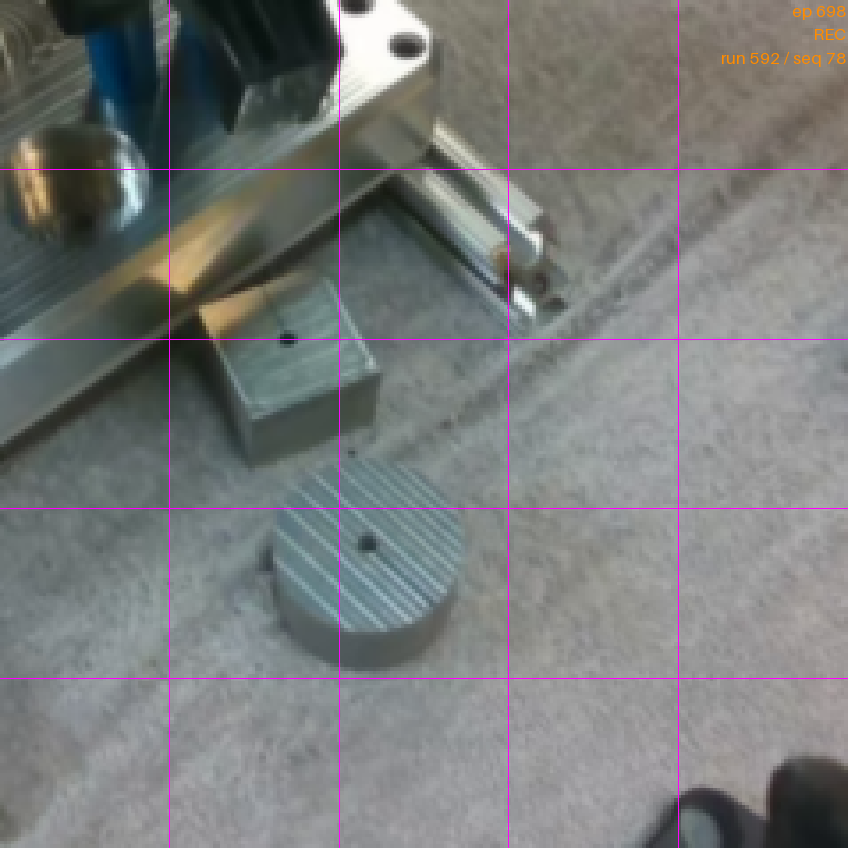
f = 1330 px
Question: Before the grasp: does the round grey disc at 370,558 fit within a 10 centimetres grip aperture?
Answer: Yes.

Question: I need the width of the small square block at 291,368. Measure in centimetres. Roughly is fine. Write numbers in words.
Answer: Four centimetres.

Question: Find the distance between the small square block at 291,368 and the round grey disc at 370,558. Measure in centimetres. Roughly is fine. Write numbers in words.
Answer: Six centimetres.

